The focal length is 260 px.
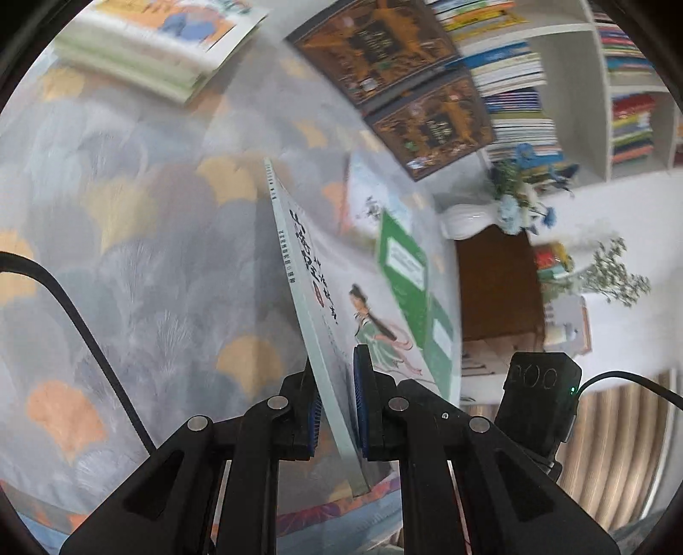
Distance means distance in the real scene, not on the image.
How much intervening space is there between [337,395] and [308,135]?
0.29m

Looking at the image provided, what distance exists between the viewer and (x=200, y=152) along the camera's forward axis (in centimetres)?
16.6

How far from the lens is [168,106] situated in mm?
142

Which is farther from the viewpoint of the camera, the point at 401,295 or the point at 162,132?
the point at 401,295

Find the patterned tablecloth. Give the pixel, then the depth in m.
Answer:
[150,256], 0.132 m

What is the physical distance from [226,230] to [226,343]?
8.1cm

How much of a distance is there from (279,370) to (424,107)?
0.48 metres

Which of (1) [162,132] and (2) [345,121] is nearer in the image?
(1) [162,132]

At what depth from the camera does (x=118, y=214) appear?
0.12 m

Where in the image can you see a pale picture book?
(329, 299)

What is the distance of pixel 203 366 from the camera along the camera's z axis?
0.486ft

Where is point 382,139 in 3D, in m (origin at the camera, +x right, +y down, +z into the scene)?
(0.085, -0.281, 0.451)

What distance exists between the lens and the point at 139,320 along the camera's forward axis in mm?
121

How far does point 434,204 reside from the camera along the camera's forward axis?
644mm

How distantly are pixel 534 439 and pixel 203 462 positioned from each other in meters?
0.21

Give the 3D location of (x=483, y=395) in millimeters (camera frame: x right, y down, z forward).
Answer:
(1044, 799, 1554)

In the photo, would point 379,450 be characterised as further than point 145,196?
No

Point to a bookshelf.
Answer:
[576, 86]

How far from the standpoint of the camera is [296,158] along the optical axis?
0.25 m

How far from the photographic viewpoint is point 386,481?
273 mm
